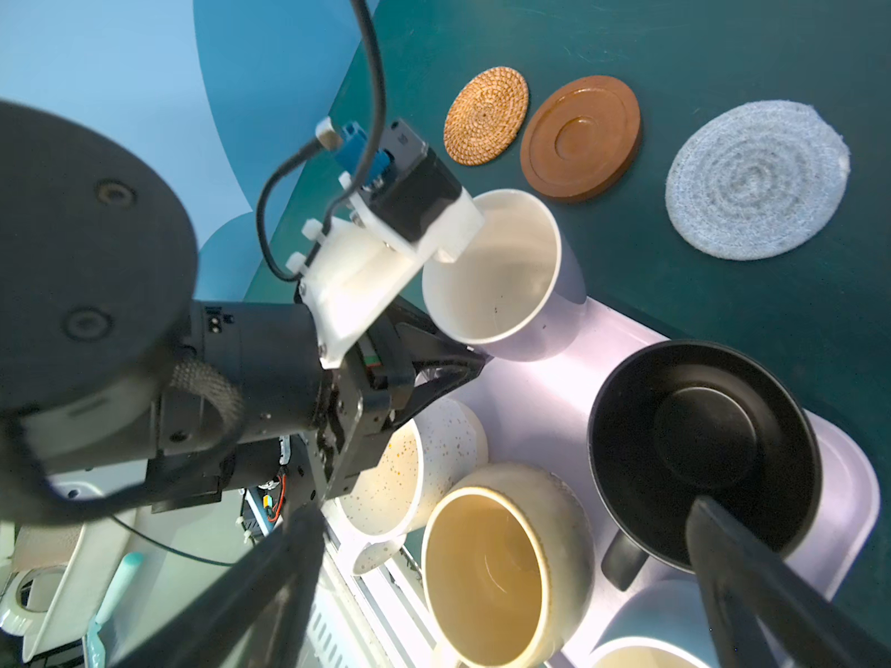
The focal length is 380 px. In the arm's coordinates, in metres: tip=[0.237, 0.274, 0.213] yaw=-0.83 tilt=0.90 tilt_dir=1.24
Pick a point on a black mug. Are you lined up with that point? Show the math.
Black mug: pixel (696, 427)
Going straight down, the gripper lands at: (605, 477)
Offset right in the picture ≈ 0.037 m
Offset up in the picture ≈ 0.021 m
Picture right, in the arm's axes = (cos(yaw), sin(yaw)) = (cos(-0.83), sin(-0.83)) = (0.675, -0.738)
Picture up, in the arm's axes = (-sin(yaw), cos(yaw)) = (0.738, 0.675)
Move = offset right × picture right + offset up × picture up = 0.037 × (0.675, -0.738) + 0.021 × (0.738, 0.675) = (0.040, -0.013) m
Target = tip + move = (0.237, 0.274) + (0.040, -0.013) = (0.277, 0.261) m
Length of the move = √(0.040² + (-0.013)²) = 0.042 m
Lined up (within 0.02 m)? 0.042 ≥ 0.02, so no
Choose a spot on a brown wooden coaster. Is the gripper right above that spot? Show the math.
Brown wooden coaster: pixel (584, 128)
Going straight down, the gripper lands at: (605, 477)
Offset right in the picture ≈ -0.018 m
Offset up in the picture ≈ 0.260 m
Picture right, in the arm's axes = (cos(yaw), sin(yaw)) = (cos(-0.83), sin(-0.83)) = (0.675, -0.738)
Picture up, in the arm's axes = (-sin(yaw), cos(yaw)) = (0.738, 0.675)
Move = offset right × picture right + offset up × picture up = -0.018 × (0.675, -0.738) + 0.260 × (0.738, 0.675) = (0.180, 0.189) m
Target = tip + move = (0.237, 0.274) + (0.180, 0.189) = (0.417, 0.463) m
Length of the move = √(0.180² + 0.189²) = 0.261 m
Lined up (within 0.02 m)? 0.261 ≥ 0.02, so no
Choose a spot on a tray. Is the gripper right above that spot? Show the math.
Tray: pixel (533, 399)
Going straight down, the gripper lands at: (605, 477)
Offset right in the picture ≈ -0.080 m
Offset up in the picture ≈ 0.043 m
Picture right, in the arm's axes = (cos(yaw), sin(yaw)) = (cos(-0.83), sin(-0.83)) = (0.675, -0.738)
Picture up, in the arm's axes = (-sin(yaw), cos(yaw)) = (0.738, 0.675)
Move = offset right × picture right + offset up × picture up = -0.080 × (0.675, -0.738) + 0.043 × (0.738, 0.675) = (-0.022, 0.088) m
Target = tip + move = (0.237, 0.274) + (-0.022, 0.088) = (0.215, 0.362) m
Length of the move = √((-0.022)² + 0.088²) = 0.091 m
Lined up (within 0.02 m)? 0.091 ≥ 0.02, so no
